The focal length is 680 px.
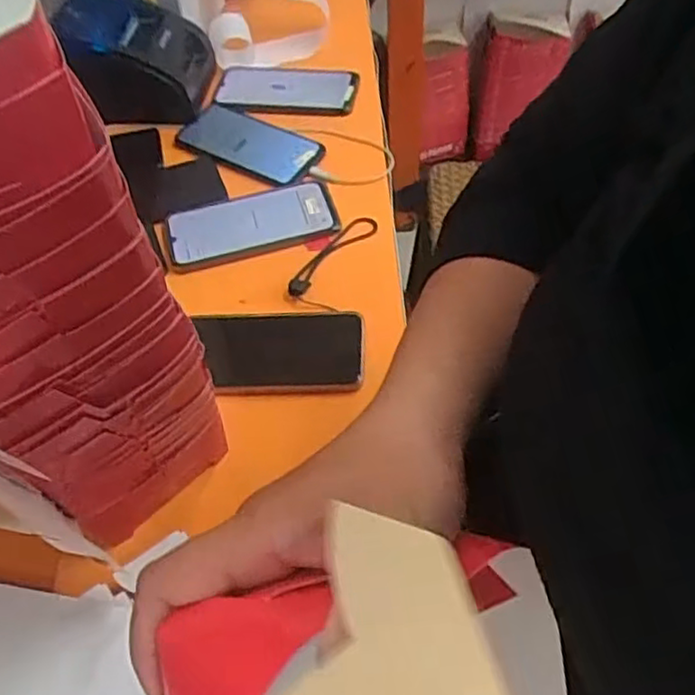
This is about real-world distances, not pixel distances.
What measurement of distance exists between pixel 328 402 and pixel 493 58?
1.170 m

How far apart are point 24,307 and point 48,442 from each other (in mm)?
95

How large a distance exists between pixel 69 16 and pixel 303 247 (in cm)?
37.3

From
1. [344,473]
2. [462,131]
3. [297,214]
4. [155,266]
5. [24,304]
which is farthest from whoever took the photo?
[462,131]

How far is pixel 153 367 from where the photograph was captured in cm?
38.3

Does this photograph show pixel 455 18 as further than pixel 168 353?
Yes

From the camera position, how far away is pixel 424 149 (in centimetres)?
167.1

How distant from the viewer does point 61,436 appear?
1.172 ft

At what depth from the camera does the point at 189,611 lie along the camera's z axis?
0.718ft

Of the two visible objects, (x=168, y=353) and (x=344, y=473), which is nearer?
(x=344, y=473)

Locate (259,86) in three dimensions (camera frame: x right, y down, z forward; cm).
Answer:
(-10.5, -31.3, 81.7)

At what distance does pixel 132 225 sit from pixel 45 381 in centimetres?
8.7

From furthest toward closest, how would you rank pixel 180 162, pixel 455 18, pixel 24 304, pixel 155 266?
pixel 455 18 > pixel 180 162 > pixel 155 266 > pixel 24 304

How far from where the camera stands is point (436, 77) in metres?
1.535

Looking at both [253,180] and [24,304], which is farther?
[253,180]

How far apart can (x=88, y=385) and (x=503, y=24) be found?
1.525 metres

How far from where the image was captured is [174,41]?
30.49 inches

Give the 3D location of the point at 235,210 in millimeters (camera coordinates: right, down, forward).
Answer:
(-115, -140, 698)

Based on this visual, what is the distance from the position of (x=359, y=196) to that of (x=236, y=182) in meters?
0.132

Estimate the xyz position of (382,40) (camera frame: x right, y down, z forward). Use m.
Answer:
(0.084, -0.744, 1.650)

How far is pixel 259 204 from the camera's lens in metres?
0.696

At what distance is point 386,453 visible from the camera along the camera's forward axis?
0.804 feet

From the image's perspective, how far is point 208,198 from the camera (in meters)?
0.726
